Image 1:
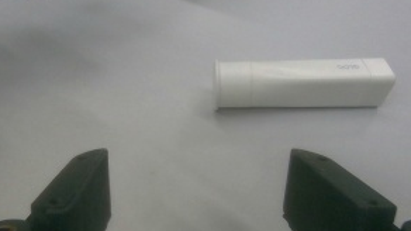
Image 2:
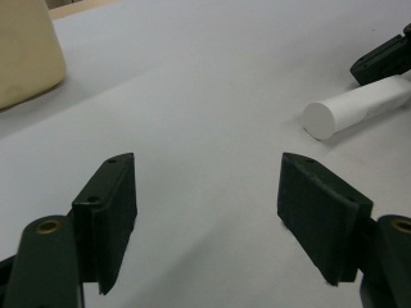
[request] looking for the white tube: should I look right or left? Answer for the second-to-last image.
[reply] Right.
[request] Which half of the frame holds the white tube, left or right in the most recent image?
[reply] Right.
